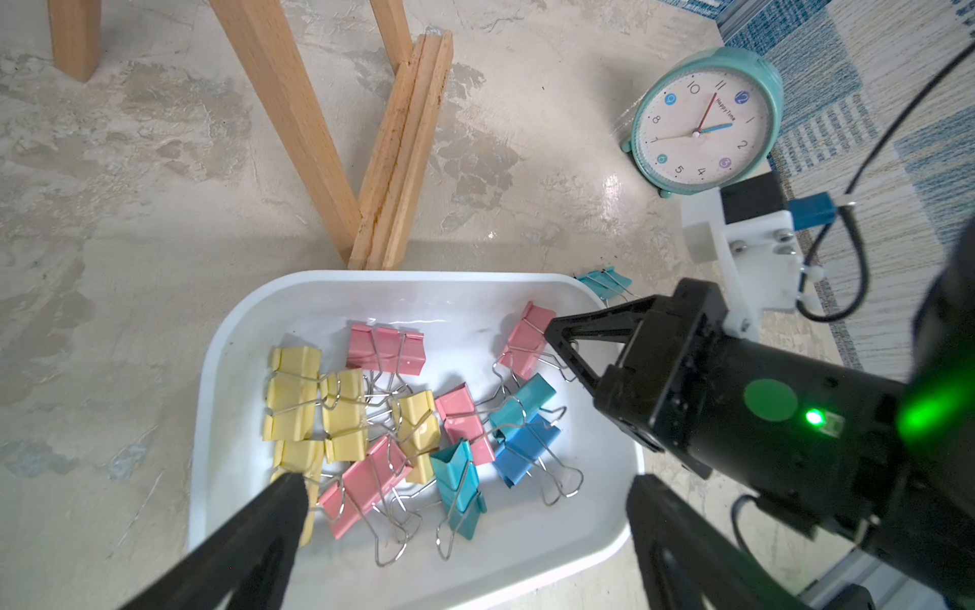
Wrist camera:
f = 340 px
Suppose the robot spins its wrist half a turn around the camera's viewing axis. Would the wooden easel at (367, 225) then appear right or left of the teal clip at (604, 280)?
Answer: Right
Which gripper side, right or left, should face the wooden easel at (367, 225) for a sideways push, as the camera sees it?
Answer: Left
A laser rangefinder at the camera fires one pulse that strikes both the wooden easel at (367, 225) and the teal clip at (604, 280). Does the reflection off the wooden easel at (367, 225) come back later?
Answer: No
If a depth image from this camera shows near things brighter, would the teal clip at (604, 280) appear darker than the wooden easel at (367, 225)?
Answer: Yes
